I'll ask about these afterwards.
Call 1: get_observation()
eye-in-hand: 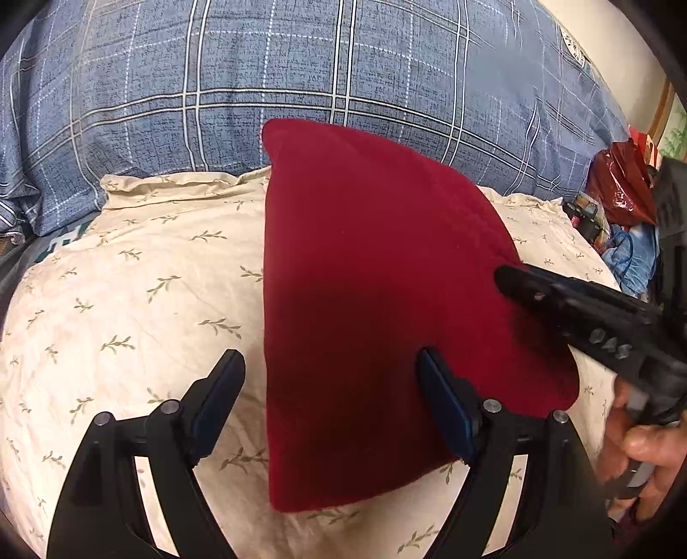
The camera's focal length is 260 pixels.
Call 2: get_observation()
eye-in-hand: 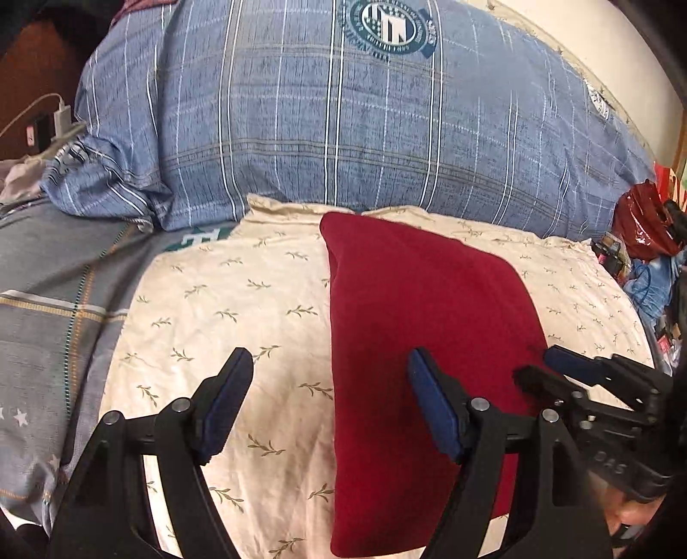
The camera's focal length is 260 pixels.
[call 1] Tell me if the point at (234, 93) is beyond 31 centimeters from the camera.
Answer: No
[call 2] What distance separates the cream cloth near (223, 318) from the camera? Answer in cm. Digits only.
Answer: 22.1
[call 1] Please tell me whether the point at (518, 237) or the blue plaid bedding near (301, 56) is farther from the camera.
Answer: point at (518, 237)
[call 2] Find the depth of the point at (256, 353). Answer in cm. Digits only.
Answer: 20.0
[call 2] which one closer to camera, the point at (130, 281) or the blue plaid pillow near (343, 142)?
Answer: point at (130, 281)
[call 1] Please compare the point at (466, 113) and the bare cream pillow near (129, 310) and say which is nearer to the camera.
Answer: bare cream pillow near (129, 310)
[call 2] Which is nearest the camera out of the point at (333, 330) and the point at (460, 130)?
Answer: point at (333, 330)
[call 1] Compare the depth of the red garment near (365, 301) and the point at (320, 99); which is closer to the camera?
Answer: red garment near (365, 301)
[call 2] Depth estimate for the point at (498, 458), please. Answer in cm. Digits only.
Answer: 4.6
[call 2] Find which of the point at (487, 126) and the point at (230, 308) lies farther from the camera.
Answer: point at (487, 126)
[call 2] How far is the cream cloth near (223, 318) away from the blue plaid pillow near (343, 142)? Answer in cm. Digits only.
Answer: 26.8
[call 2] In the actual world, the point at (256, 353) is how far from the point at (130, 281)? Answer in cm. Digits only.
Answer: 21.3
